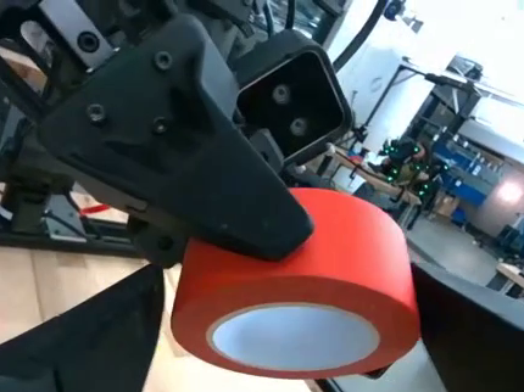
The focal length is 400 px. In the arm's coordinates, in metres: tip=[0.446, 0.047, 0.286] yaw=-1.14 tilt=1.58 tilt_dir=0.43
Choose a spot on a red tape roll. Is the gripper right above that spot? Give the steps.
Red tape roll: pixel (307, 317)
Spot straight below the gripper: (276, 322)
Error right in the picture ≈ 0.007 m
Error up in the picture ≈ -0.001 m
Picture right, in the arm's axes = (cos(yaw), sin(yaw)) = (cos(-1.14), sin(-1.14)) = (0.418, -0.909)
Picture up, in the arm's axes = (-sin(yaw), cos(yaw)) = (0.909, 0.418)
Move = error right * picture right + error up * picture up = 0.007 * (0.418, -0.909) + (-0.001) * (0.909, 0.418) = (0.002, -0.007) m
Goal = tip + move = (0.446, 0.047) + (0.002, -0.007) = (0.448, 0.040) m
Length of the move = sqrt(0.002^2 + (-0.007)^2) = 0.007 m
Lined up (within 0.02 m)? 0.007 < 0.02, so yes
